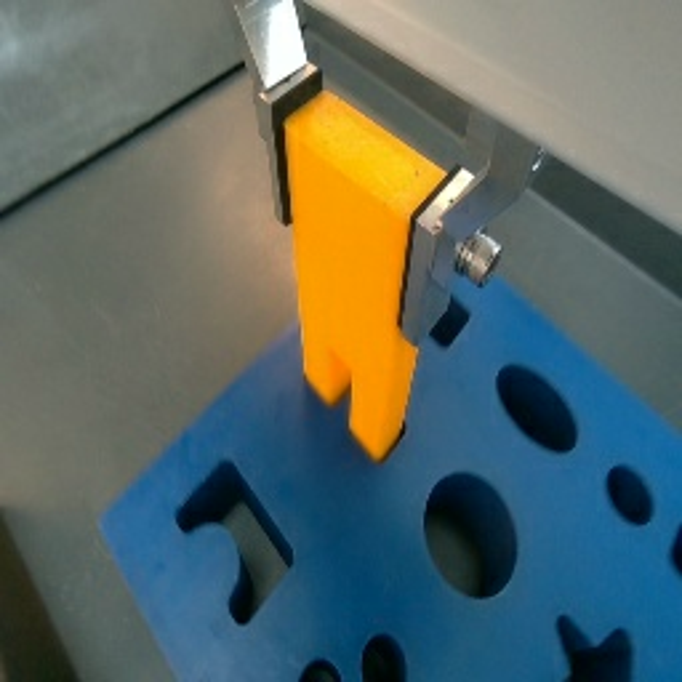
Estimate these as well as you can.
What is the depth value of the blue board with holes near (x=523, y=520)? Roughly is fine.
191 millimetres
